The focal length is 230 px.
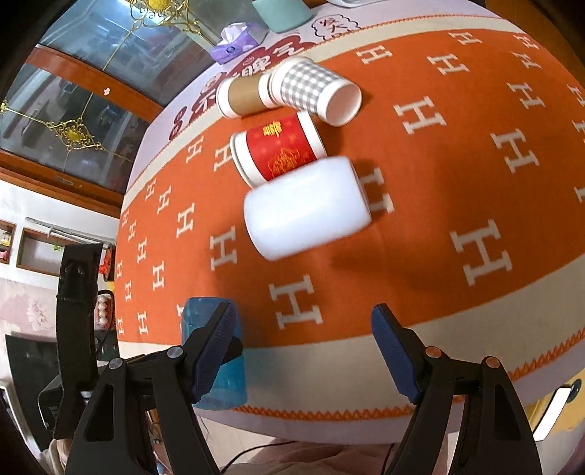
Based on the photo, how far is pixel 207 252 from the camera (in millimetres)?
280

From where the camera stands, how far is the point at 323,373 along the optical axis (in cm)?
18.2

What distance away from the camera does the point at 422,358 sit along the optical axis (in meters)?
0.07

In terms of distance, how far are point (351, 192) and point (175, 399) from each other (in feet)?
0.50

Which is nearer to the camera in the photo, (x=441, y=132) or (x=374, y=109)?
(x=441, y=132)

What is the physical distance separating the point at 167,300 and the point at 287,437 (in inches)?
10.58

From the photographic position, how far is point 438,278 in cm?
15.4

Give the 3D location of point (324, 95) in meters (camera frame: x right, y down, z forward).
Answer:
(0.021, -0.149, 0.176)

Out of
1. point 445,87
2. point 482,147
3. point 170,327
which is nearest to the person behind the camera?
point 482,147

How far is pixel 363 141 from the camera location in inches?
8.08

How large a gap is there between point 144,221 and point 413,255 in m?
0.51

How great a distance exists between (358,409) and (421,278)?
0.418 ft

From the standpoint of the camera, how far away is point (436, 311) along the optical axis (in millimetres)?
150

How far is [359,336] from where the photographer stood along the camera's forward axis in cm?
17.6

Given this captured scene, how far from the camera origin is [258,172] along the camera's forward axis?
197 mm

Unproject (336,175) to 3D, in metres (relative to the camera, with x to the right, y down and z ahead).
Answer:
(0.024, -0.054, 0.153)

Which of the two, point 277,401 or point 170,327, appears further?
point 170,327
